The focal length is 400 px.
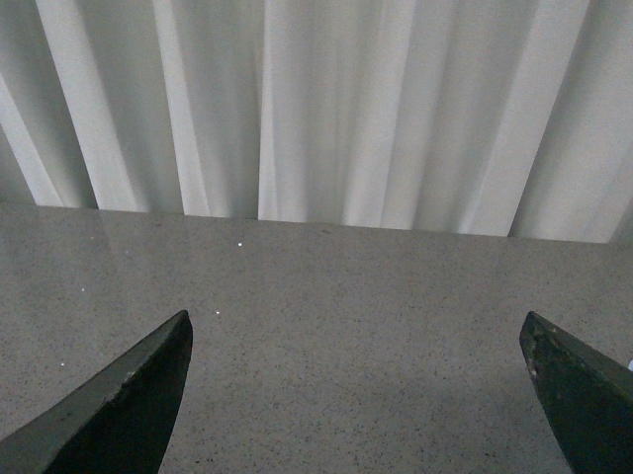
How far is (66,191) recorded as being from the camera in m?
0.703

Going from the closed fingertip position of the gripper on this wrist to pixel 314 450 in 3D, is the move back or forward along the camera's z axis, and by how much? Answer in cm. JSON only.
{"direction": "forward", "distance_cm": 24.5}

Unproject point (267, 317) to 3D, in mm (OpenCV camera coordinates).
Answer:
(-60, 92, 489)

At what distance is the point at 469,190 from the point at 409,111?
0.174 m

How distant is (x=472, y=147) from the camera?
0.612m

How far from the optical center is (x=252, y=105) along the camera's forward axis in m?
0.608

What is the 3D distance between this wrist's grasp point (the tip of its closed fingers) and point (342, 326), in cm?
38.7

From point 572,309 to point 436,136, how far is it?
30.5cm

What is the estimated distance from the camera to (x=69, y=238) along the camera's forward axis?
0.627 m

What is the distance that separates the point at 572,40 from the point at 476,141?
0.167 m

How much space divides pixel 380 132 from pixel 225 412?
0.423 metres

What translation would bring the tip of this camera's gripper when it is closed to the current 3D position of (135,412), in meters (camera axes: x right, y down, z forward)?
(-0.042, 0.010, -0.029)

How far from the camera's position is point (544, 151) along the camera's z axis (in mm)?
607

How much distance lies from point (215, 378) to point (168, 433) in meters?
0.343

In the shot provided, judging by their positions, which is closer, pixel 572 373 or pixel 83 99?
pixel 572 373

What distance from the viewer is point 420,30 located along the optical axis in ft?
1.642

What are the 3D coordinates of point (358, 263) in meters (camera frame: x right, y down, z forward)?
(0.064, 0.031, 0.599)

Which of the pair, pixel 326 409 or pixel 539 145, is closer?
pixel 326 409

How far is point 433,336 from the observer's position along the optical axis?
470mm

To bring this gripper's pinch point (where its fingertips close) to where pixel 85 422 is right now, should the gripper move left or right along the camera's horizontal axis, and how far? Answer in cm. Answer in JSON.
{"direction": "left", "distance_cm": 4.6}

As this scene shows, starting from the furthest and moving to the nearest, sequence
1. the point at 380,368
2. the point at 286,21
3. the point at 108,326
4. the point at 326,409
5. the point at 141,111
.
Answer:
the point at 141,111
the point at 286,21
the point at 108,326
the point at 380,368
the point at 326,409

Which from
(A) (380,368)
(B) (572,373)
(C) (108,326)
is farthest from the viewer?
(C) (108,326)

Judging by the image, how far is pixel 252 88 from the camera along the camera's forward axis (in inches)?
23.38

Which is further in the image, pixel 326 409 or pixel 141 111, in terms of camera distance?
pixel 141 111

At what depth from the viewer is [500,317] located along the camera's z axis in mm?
504

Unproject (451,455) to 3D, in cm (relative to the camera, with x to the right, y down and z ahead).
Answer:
(12.0, 18.9, 34.6)

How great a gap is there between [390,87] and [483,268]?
0.983ft
